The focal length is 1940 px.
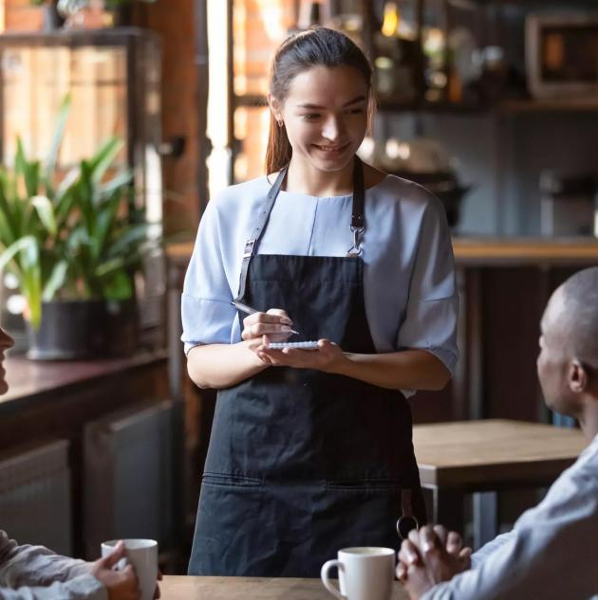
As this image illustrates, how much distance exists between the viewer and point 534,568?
2103mm

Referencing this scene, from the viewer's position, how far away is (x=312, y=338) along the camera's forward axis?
9.90 ft

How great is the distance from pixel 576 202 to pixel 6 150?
13.1 feet

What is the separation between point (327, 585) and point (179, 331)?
188 inches

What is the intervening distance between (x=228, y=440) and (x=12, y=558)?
66 cm

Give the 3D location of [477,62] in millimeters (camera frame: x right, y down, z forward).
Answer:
(914, -1217, 9913)

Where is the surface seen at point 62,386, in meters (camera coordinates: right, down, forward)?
(-0.67, 0.24, 5.50)

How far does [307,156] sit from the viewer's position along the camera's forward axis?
299 centimetres

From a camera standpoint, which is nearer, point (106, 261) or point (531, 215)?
point (106, 261)

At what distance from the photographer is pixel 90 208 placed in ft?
20.6

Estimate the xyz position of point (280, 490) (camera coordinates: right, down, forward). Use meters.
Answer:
(-0.03, 0.29, 2.97)

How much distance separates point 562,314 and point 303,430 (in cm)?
81

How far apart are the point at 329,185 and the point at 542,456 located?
1.33 metres

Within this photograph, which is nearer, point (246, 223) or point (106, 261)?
point (246, 223)

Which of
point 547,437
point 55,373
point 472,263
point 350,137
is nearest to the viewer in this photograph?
point 350,137

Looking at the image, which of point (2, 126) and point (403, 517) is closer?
point (403, 517)

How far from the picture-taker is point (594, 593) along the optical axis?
2107 mm

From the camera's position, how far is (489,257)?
7.02 m

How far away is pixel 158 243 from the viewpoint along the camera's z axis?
6659 mm

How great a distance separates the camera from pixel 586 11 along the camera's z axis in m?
10.9

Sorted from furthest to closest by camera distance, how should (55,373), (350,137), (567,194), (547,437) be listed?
(567,194), (55,373), (547,437), (350,137)

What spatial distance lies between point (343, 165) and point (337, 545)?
0.58 meters

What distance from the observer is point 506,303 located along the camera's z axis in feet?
23.5
